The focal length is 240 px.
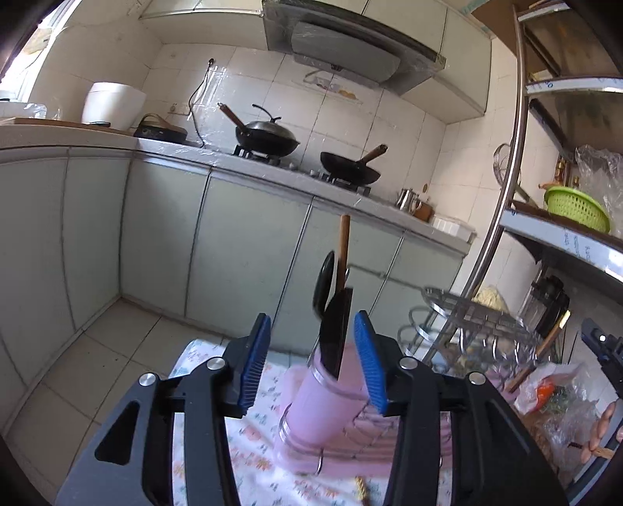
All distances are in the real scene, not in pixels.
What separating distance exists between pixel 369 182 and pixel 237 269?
28.72 inches

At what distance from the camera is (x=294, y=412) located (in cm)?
19.2

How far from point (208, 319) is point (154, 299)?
28.5 cm

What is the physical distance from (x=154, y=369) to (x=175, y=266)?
0.43m

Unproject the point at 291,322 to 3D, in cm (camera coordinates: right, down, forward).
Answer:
(-9.4, 28.3, 101.3)

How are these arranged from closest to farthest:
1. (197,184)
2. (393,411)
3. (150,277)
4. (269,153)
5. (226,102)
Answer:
1. (393,411)
2. (197,184)
3. (150,277)
4. (269,153)
5. (226,102)

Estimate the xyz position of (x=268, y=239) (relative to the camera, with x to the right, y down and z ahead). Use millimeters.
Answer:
(-164, -64, 889)

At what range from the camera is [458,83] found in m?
0.87

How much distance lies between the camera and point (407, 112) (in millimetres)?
1287

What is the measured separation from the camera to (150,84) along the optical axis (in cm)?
102.2

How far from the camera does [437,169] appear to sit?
1376 mm

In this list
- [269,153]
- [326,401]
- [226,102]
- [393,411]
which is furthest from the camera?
[226,102]

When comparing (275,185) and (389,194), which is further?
(389,194)

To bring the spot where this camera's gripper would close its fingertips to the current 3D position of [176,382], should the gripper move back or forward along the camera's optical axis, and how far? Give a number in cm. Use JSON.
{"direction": "back", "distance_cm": 6.2}

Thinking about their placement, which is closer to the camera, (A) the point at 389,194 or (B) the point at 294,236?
(B) the point at 294,236

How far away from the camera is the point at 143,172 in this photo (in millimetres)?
745

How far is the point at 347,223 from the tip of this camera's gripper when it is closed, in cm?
9.1

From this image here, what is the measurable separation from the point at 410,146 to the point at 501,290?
1.06m

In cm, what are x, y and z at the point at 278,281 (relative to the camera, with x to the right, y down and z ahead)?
(-13.7, 9.9, 94.5)

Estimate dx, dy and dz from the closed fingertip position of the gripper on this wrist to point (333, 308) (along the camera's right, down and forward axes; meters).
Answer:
(0.016, 0.003, 0.044)

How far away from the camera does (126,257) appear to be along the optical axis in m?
0.84

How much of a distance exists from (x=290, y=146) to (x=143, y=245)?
808 mm

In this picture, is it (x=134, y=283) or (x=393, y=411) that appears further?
(x=134, y=283)

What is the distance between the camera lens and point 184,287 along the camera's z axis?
914 mm

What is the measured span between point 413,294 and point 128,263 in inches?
51.96

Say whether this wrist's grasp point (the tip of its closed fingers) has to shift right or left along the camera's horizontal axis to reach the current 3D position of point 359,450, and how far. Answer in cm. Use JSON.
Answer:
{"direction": "right", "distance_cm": 5.5}

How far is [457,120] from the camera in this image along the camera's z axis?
3.879 ft
